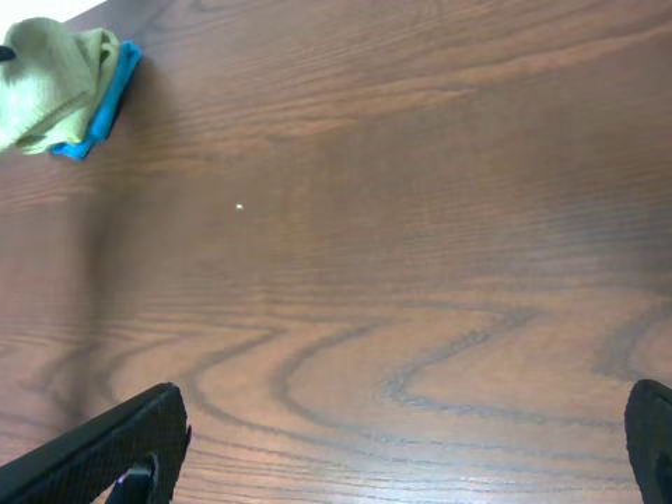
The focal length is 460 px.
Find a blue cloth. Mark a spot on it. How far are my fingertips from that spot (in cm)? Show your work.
Where the fingertips would meet: at (398, 416), depth ≈ 9.5 cm
Blue cloth: at (74, 151), depth ≈ 55.9 cm
Ahead = object depth - fingertip depth = 55.9 - 9.5 = 46.4 cm
Right of the fingertips ≈ -40.3 cm
Down from the fingertips ≈ -15.7 cm
Total distance = √(ahead² + right² + down²) = √(46.4² + (-40.3)² + (-15.7)²) = 63.4 cm
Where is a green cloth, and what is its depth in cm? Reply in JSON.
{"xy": [46, 86], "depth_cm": 52.3}
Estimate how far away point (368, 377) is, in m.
0.323
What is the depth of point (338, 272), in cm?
36.1
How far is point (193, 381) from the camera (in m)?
0.388
